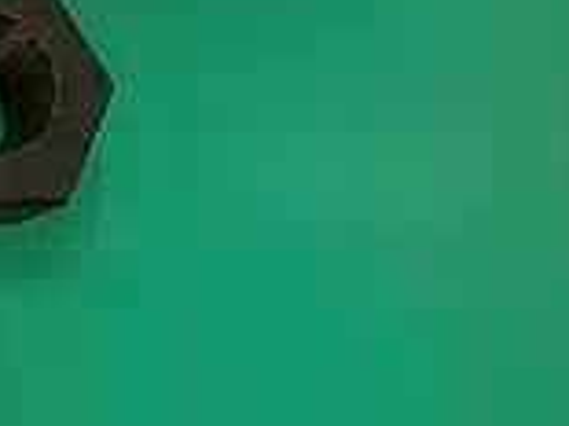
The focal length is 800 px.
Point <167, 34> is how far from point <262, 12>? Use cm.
6.3 centimetres.
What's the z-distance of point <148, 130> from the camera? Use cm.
35.0 centimetres.
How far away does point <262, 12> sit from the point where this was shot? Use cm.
40.4 centimetres.
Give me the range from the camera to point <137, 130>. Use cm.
34.7 centimetres.
